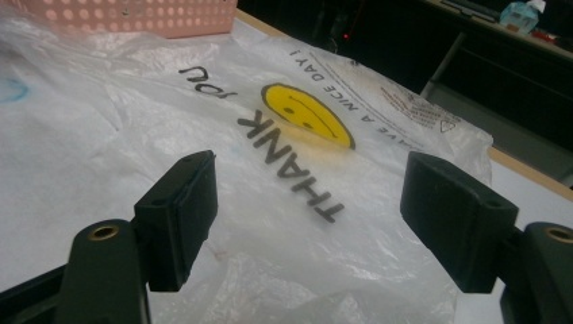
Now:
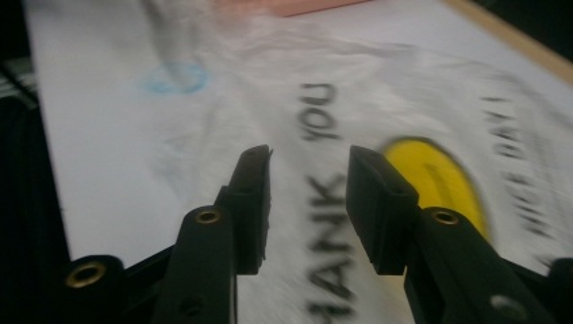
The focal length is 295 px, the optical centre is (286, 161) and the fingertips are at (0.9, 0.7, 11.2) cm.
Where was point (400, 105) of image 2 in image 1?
[248, 70]
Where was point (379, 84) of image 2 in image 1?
[226, 61]
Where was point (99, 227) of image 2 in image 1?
out of view
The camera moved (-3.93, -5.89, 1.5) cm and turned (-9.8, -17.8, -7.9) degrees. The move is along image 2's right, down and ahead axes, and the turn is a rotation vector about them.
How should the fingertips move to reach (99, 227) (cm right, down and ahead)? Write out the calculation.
Match in image 1: out of view, so can't triangulate
Depth by eye ≈ 18.6 cm
Right of the camera = (x - centre x) * depth / focal length = (99 - 286) * 18.6 / 295 = -11.8 cm
Down from the camera = (y - centre y) * depth / focal length = (227 - 161) * 18.6 / 295 = 4.2 cm
Offset = (right, down, depth) - fingertips = (-11.8, 4.2, 18.6) - (0.9, 0.7, 11.2) = (-12.7, 3.5, 7.4) cm
Between the fingers? no
